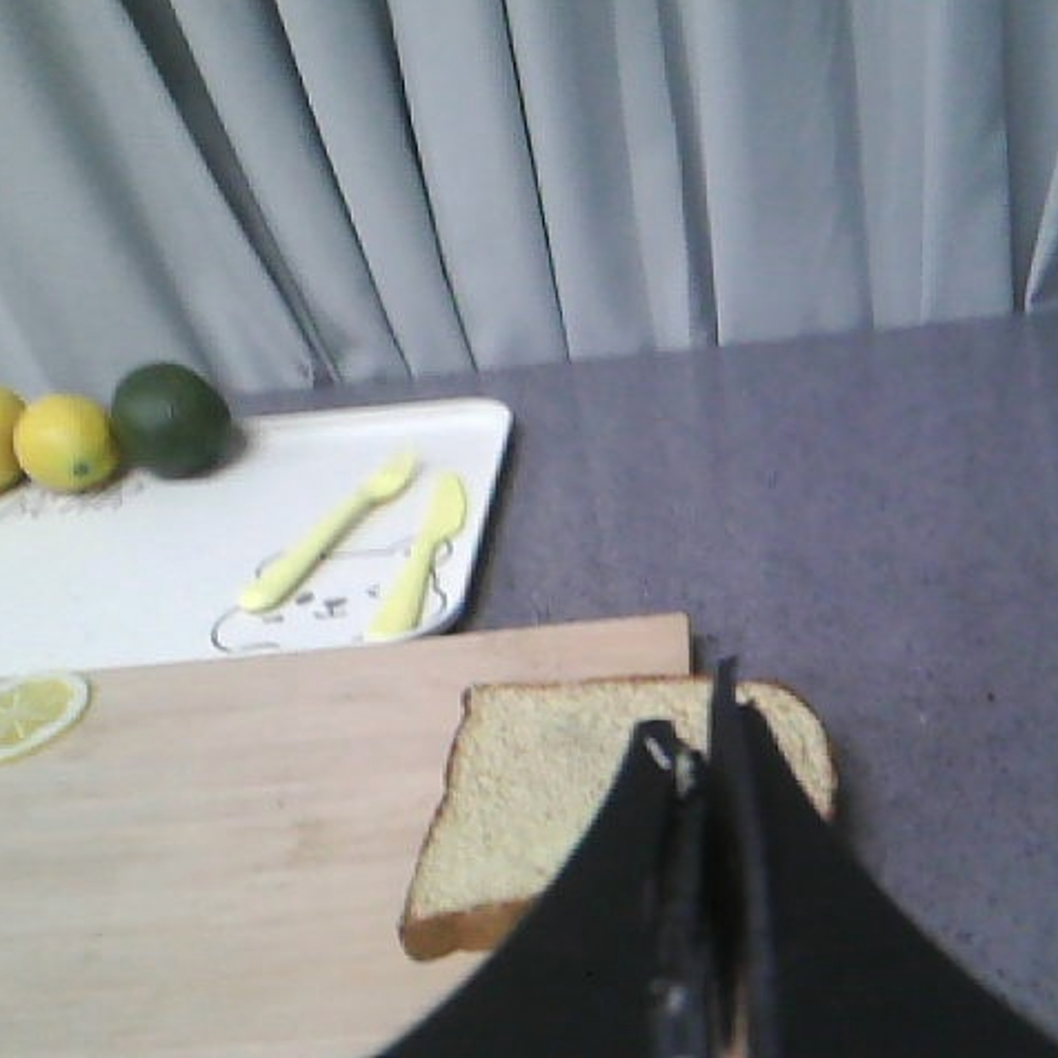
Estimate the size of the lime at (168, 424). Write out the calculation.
Actual size: about 6.6 cm
Endpoints: (146, 468), (194, 373)
Apparent size = sqrt((194 - 146)^2 + (468 - 373)^2) = 106 px
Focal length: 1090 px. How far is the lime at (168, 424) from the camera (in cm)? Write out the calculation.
Depth = focal length * actual size / apparent size = 1090 * 6.6 / 106 = 67.9 cm
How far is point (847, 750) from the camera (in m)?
0.440
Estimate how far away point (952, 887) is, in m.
0.378
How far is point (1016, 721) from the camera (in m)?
0.444
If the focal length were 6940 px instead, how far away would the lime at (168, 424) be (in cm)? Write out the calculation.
Depth = focal length * actual size / apparent size = 6940 * 6.6 / 106 = 432.1 cm
